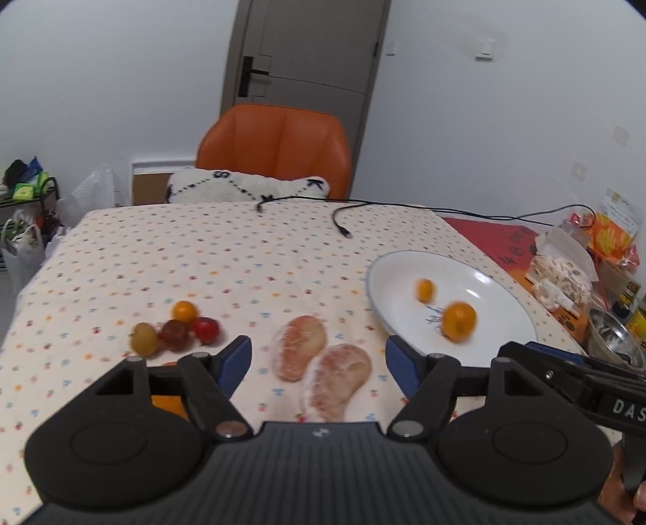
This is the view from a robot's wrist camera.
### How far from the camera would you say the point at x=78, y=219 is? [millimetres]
I'd estimate 1154 mm.

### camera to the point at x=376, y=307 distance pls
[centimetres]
I'd say 26.3 cm.

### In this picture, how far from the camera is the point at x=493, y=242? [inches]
Its depth is about 23.7 in.

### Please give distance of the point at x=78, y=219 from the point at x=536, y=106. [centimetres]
I get 205.7 cm.

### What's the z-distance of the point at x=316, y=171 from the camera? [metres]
The point at x=316, y=171 sits about 0.887 m away.

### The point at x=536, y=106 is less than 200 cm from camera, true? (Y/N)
Y

